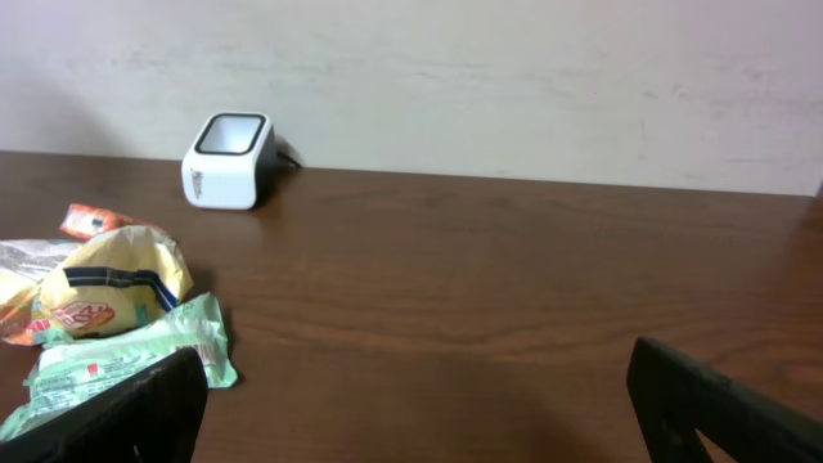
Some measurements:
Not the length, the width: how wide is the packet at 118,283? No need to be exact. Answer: 0.06 m.
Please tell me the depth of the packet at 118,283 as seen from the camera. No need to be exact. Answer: 0.29 m.
